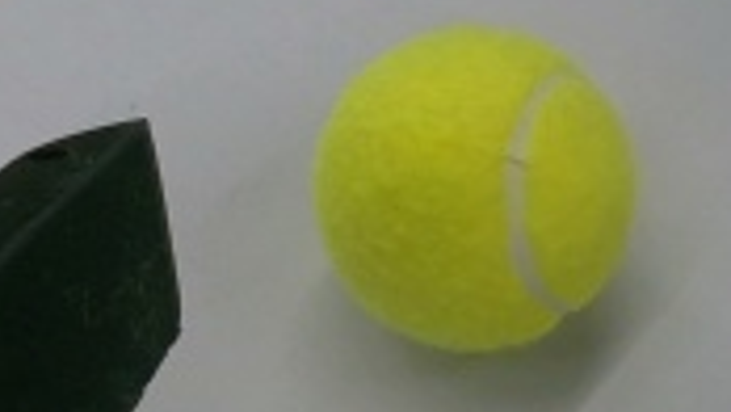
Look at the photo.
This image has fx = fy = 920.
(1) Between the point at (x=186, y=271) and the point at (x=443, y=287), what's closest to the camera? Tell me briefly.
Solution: I'd say the point at (x=443, y=287).
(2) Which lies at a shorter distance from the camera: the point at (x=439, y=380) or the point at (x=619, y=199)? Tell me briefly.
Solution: The point at (x=619, y=199) is the nearer one.
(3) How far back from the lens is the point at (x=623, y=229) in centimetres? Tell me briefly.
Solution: 17.5 cm from the camera.
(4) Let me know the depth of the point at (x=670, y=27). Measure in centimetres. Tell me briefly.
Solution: Approximately 25.5 cm.
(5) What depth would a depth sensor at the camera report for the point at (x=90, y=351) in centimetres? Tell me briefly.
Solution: Its depth is about 8.6 cm.
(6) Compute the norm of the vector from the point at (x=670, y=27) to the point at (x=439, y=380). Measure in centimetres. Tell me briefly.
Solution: Approximately 12.7 cm.
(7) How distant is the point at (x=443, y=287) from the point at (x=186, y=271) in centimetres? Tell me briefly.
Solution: The distance is about 8.3 cm.
